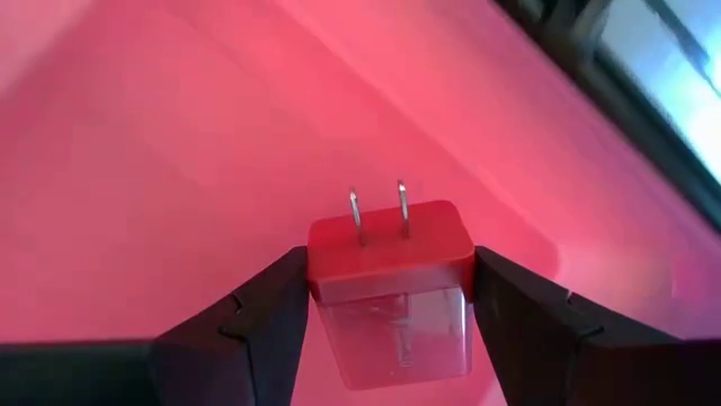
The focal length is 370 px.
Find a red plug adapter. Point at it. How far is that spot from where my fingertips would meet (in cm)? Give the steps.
Where the fingertips would meet: at (394, 265), depth ≈ 10.9 cm
Red plug adapter: at (391, 261), depth ≈ 9.4 cm
Ahead = object depth − fingertip depth = 9.4 − 10.9 = -1.5 cm
Right of the fingertips ≈ -0.2 cm
Down from the fingertips ≈ -0.4 cm
Total distance = √(ahead² + right² + down²) = √((-1.5)² + (-0.2)² + (-0.4)²) = 1.6 cm
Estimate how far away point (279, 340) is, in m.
0.076
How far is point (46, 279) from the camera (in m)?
0.129
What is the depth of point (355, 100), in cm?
15.7
